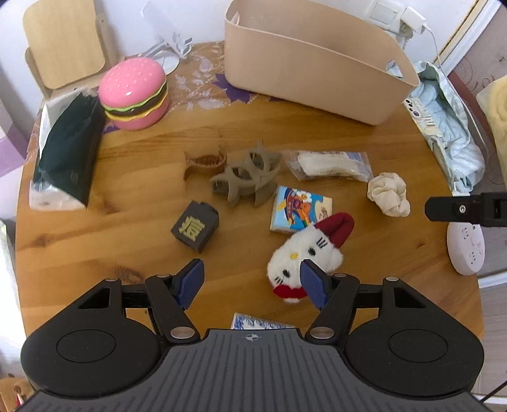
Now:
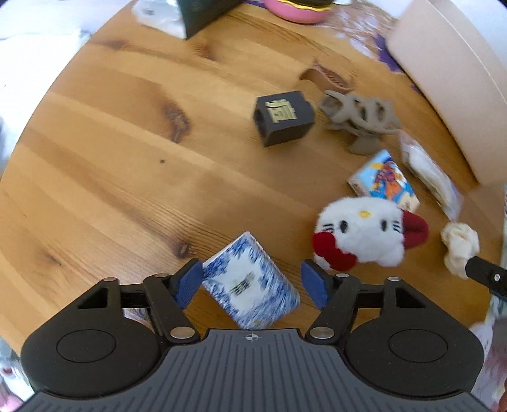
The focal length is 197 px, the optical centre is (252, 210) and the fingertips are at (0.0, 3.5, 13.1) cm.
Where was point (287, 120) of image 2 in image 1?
[200, 231]
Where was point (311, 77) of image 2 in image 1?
[192, 171]
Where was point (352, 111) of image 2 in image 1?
[237, 181]
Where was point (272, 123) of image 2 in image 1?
[193, 242]
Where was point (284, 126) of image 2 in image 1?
[202, 237]
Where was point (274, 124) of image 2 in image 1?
[195, 242]
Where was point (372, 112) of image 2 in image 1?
[252, 167]
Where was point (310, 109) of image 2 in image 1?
[209, 209]
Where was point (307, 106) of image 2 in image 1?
[206, 208]
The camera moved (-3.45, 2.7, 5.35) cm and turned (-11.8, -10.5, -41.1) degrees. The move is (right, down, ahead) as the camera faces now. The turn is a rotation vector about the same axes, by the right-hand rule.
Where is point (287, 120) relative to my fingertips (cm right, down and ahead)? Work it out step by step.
Same point in image 1: (200, 231)
Lens distortion: too large to triangulate
Depth by eye ≈ 14.3 cm
Right of the camera ≈ 2.8 cm
Down from the camera ≈ -7.1 cm
From the fingertips = (right, down, depth) − fingertips = (2.8, -7.1, 14.3) − (0.0, 3.5, 13.1) = (2.8, -10.6, 1.2) cm
Between the fingers? no
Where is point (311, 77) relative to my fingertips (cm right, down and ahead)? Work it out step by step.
Same point in image 1: (192, 171)
Lens distortion: too large to triangulate
Depth by eye ≈ 17.5 cm
Right of the camera ≈ 6.6 cm
Down from the camera ≈ -14.8 cm
From the fingertips = (right, down, depth) − fingertips = (6.6, -14.8, 17.5) − (0.0, 3.5, 13.1) = (6.6, -18.3, 4.4) cm
Between the fingers? no
